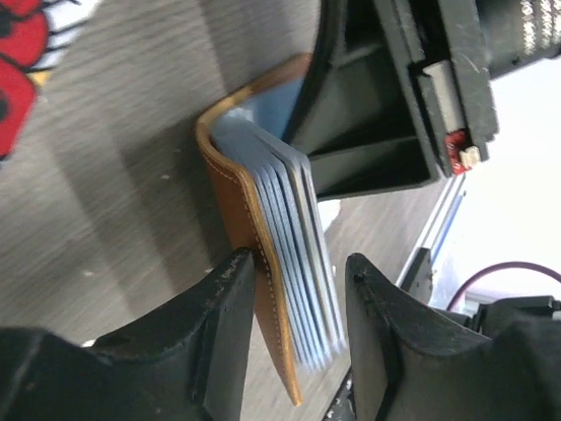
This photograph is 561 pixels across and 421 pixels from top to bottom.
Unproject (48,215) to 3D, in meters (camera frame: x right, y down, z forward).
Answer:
(-0.068, 0.001, 0.132)

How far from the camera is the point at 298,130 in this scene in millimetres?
179

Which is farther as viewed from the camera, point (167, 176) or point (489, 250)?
point (489, 250)

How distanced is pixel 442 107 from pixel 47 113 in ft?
0.42

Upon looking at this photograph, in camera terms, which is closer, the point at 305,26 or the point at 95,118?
the point at 95,118

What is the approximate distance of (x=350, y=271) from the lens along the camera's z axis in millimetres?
120

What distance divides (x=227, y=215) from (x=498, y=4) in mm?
120

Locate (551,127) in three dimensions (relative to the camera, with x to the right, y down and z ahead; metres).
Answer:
(0.348, -0.107, 0.539)

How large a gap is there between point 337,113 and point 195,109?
57 mm

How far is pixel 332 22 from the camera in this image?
5.89 inches

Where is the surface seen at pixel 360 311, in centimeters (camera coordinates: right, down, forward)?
(1.9, 2.3, 10.0)

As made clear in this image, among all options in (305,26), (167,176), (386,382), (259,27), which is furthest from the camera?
(305,26)

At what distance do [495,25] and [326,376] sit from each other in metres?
0.25

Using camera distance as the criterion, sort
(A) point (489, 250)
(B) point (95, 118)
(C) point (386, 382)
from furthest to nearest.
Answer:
(A) point (489, 250) > (B) point (95, 118) > (C) point (386, 382)

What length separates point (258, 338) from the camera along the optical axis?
9.12 inches

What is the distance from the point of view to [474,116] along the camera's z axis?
151 mm

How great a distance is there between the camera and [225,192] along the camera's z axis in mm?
163

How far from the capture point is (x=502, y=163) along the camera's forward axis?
60.2 cm

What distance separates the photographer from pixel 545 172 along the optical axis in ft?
1.89

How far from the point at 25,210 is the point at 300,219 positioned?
0.276 ft

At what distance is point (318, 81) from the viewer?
16.8 cm

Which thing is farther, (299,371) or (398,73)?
(299,371)

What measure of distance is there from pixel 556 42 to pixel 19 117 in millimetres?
172
